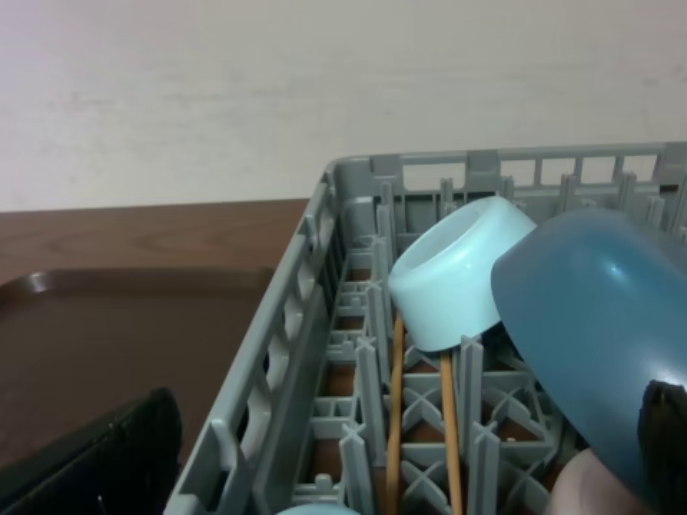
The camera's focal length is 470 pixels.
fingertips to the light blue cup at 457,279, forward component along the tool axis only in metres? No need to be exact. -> Roughly 0.16 m ahead of the tips.
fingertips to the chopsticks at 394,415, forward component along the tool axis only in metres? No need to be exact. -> Roughly 0.14 m ahead of the tips.
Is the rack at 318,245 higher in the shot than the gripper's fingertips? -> Yes.
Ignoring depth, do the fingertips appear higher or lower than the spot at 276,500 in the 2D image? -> The fingertips are higher in the 2D image.
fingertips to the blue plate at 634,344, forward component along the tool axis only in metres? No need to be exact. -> Roughly 0.05 m ahead of the tips.
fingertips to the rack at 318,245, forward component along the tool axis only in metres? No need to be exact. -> Roughly 0.25 m ahead of the tips.
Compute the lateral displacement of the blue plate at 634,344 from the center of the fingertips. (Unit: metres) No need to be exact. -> About 0.08 m to the right, I think.
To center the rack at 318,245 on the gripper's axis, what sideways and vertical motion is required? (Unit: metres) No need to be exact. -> The in-plane displacement from the gripper axis to the rack at 318,245 amounts to 0.06 m to the left and 0.07 m down.
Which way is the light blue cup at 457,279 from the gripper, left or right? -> It's right for the light blue cup at 457,279.
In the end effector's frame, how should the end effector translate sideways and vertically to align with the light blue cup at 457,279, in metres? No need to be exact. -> Move the gripper 0.03 m to the right and 0.05 m down.
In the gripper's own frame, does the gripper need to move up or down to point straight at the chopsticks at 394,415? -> To aim directly at the chopsticks at 394,415, the end effector must shift, in its own frame, down.
